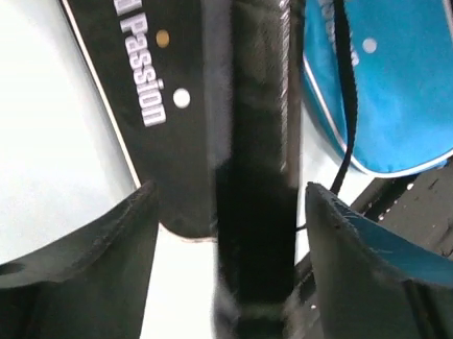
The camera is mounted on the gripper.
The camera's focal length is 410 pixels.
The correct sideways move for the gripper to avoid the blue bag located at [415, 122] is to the left.
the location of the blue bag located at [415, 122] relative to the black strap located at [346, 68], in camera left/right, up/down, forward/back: 5 centimetres right, 4 centimetres down and 1 centimetre forward
